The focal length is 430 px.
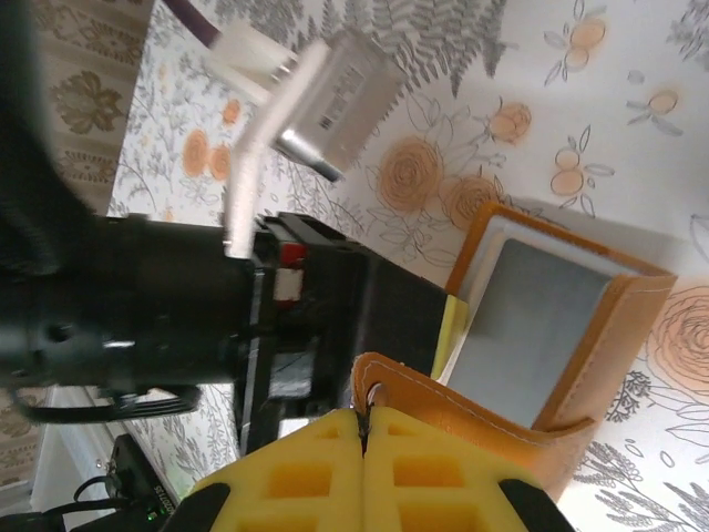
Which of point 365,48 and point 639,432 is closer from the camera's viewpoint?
point 365,48

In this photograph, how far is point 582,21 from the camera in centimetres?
17.9

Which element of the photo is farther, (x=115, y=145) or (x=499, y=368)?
(x=115, y=145)

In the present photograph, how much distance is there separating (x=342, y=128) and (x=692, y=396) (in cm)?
15.4

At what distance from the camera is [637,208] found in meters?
0.17

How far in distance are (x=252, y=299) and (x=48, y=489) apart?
25.89 inches

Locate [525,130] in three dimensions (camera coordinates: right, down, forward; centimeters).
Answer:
(7.5, -6.1, 19.3)

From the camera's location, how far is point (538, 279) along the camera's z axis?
0.17m

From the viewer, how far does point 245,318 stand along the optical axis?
136 mm

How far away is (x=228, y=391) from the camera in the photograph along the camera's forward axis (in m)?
0.33

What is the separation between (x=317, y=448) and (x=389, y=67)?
107 mm

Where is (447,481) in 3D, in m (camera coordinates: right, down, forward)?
(0.015, 0.036, 0.071)

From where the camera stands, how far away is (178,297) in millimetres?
129

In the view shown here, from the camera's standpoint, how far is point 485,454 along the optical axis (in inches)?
2.72

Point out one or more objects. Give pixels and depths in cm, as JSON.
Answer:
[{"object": "grey module", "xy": [322, 139], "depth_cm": 12.8}]

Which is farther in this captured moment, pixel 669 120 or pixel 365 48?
pixel 669 120

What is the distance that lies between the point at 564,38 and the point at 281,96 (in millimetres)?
135

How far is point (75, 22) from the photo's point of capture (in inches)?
17.15
